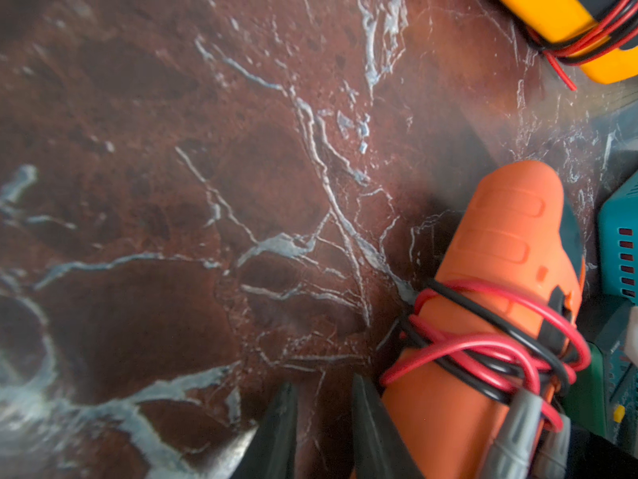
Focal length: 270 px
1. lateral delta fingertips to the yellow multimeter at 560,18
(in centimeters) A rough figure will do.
12 cm to the right, roughly.
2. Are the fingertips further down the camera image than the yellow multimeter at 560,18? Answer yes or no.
Yes.
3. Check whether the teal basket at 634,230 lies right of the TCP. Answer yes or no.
Yes.
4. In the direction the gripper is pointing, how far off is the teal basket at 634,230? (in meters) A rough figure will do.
0.13 m along the approach axis.
